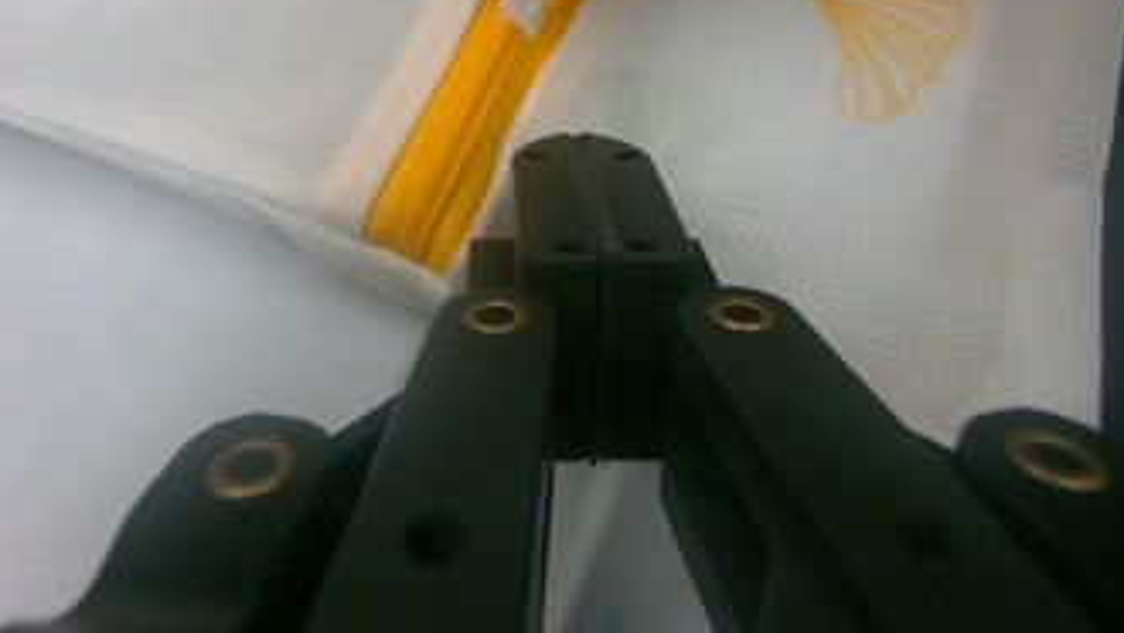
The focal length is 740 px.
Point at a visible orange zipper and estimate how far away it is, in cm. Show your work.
Location: (441, 178)
Edges: (441, 85), (514, 121)
Span in the image = sqrt((514 - 441)^2 + (121 - 85)^2) = 81 px
Real span ≈ 1.3 cm
Depth = focal length * real span / span in the image = 740 * 1.3 / 81 = 11.9 cm
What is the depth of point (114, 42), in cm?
12.9
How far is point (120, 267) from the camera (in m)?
0.112
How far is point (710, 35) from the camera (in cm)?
12.5
